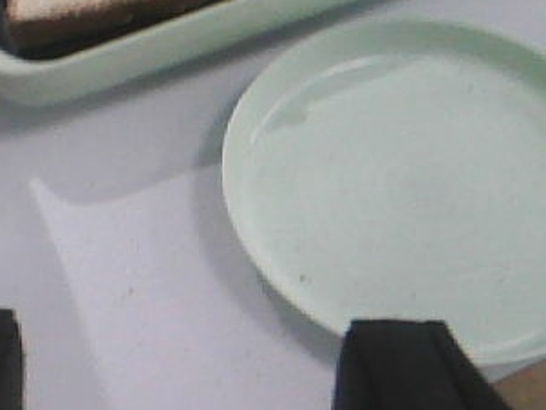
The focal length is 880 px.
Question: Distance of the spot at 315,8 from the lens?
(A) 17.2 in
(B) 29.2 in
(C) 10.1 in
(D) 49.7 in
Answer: A

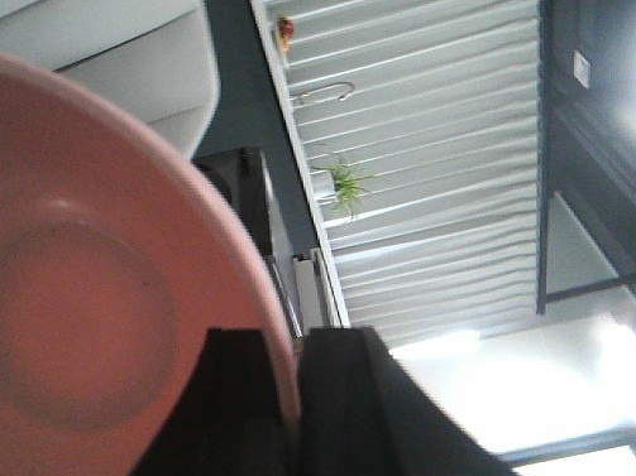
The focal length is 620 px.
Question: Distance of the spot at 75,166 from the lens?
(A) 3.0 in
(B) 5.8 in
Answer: B

